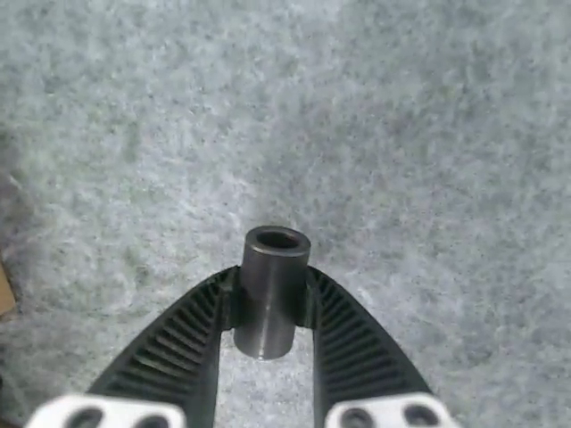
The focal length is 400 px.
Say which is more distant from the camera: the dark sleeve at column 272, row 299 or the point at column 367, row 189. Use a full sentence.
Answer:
Between the dark sleeve at column 272, row 299 and the point at column 367, row 189, the greater distance from the camera belongs to the point at column 367, row 189.
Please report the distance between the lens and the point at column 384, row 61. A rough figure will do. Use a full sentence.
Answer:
Looking through the camera, the point at column 384, row 61 is about 13 cm away.
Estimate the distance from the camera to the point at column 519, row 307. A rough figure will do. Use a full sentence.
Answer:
From the viewpoint of this photo, the point at column 519, row 307 is 14 cm away.
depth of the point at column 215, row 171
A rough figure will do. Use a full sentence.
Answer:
The depth of the point at column 215, row 171 is 14 cm.
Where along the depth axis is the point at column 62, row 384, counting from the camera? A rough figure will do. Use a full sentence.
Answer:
The distance from the camera to the point at column 62, row 384 is 16 cm.
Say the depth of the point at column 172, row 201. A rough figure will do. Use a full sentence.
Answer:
The depth at the point at column 172, row 201 is 14 cm.
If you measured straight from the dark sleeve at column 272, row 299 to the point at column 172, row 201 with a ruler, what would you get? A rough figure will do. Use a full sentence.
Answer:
The distance from the dark sleeve at column 272, row 299 to the point at column 172, row 201 is 6 cm.
